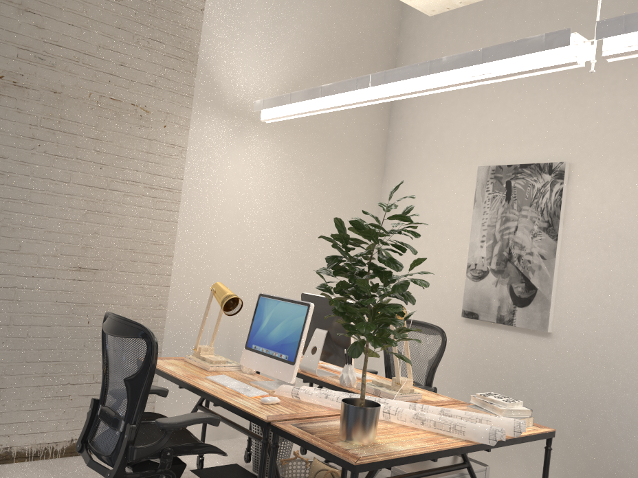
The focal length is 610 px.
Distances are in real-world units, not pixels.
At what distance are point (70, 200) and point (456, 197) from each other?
289cm

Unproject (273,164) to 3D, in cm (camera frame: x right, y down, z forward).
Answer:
(-36, -59, 484)

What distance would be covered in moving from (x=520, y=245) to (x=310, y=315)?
200 centimetres

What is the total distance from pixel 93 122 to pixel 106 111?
0.12 meters

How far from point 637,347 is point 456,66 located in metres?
2.14

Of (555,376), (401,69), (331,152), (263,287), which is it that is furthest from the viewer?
(331,152)

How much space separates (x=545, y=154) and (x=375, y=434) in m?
2.77

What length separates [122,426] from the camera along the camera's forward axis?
8.58 feet

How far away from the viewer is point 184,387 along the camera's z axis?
3159 millimetres

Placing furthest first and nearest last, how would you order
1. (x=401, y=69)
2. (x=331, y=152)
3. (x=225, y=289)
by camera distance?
(x=331, y=152) → (x=225, y=289) → (x=401, y=69)

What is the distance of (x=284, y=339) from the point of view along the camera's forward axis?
3.18 meters

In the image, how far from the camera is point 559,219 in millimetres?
4177

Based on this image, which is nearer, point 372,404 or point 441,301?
point 372,404

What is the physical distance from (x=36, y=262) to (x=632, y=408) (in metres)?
3.77

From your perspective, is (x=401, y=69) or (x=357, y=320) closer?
(x=357, y=320)

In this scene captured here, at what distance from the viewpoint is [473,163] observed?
4.85 metres

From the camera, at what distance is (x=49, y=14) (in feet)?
12.3

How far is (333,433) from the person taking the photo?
2497 mm

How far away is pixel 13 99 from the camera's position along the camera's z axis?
144 inches

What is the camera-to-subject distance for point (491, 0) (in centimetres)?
490

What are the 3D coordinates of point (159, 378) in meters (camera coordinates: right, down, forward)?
(-1.12, 0.98, 4.31)

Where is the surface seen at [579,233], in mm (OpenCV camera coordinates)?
(1765, -35, 4106)

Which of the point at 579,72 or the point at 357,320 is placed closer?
the point at 357,320
